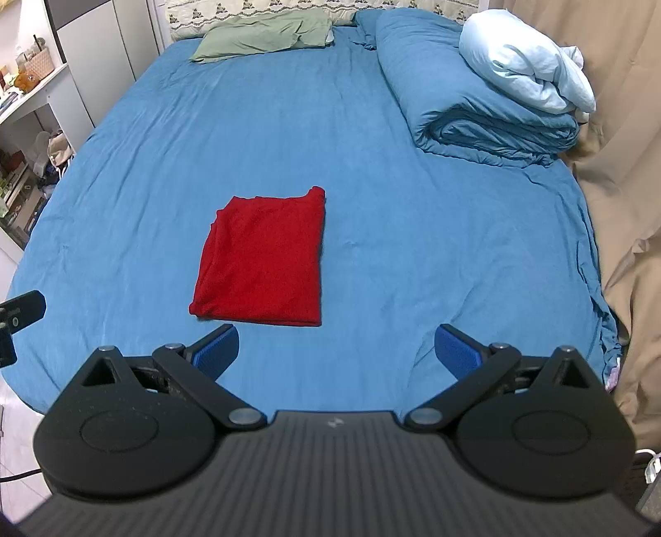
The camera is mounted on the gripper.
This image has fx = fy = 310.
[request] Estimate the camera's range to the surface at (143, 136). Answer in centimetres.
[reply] 79.4cm
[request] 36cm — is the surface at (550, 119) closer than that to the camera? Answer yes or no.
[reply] no
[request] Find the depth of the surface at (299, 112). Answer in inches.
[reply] 33.3in
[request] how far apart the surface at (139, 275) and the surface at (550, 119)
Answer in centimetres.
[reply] 98.3cm
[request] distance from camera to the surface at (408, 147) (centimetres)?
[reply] 74.8cm
